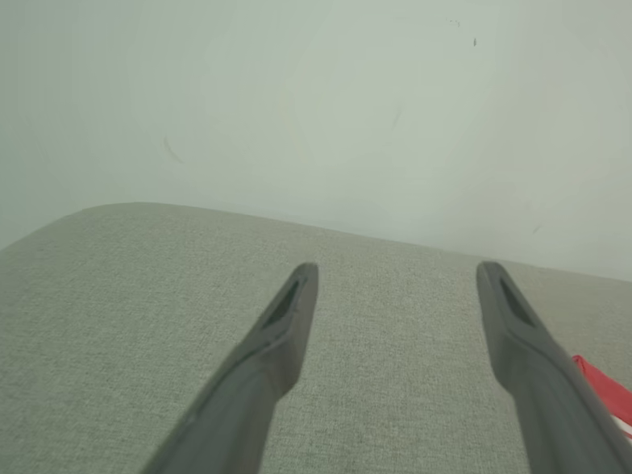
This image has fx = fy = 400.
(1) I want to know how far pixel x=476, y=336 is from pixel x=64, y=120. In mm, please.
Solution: 639 mm.
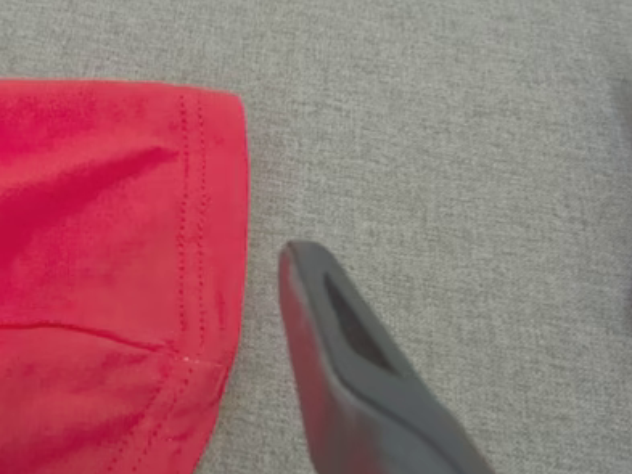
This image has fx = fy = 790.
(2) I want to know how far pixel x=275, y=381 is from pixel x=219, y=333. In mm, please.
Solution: 19 mm.
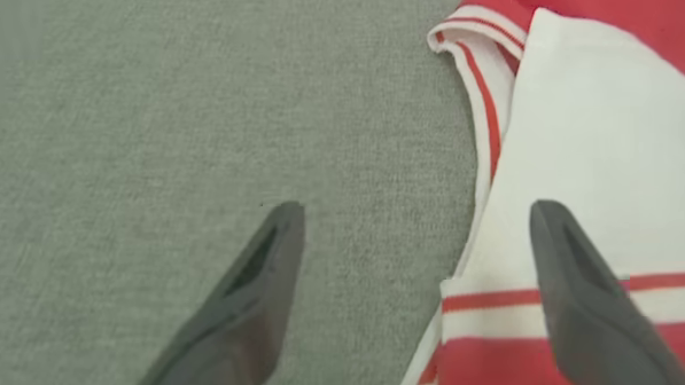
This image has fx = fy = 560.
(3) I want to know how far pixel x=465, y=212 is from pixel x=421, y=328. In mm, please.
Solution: 40 mm.
